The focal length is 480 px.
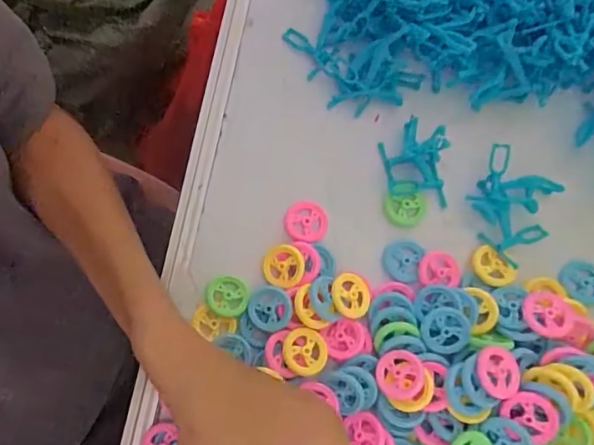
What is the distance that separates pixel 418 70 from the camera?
36.4cm

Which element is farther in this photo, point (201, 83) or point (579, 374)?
point (201, 83)

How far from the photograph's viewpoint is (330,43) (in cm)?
37.0

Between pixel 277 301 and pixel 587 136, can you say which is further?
pixel 587 136

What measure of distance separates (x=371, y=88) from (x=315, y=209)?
98 mm

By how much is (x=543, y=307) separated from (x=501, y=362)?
50mm

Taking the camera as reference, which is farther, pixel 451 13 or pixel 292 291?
pixel 451 13

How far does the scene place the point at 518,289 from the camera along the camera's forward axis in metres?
0.339

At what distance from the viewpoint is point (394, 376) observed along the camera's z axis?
0.309 metres

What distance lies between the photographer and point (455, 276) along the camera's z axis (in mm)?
344

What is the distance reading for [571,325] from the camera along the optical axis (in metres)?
0.326

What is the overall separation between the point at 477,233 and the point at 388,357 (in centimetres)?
10.9

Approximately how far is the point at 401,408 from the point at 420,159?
169mm

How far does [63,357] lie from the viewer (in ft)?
1.142

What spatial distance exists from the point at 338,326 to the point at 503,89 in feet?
0.674

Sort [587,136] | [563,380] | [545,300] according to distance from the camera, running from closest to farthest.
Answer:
[563,380] < [545,300] < [587,136]

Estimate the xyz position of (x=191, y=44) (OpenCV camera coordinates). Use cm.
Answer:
(-14.2, -23.6, 63.2)

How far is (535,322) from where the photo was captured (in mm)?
324

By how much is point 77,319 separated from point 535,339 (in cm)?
31.9

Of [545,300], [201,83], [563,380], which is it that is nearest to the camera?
[563,380]

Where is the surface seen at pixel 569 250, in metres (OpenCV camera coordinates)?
(0.185, 0.020, 0.358)

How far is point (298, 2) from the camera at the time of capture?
38.0cm

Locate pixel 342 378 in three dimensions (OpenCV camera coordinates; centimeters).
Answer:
(2.7, 9.9, 30.7)
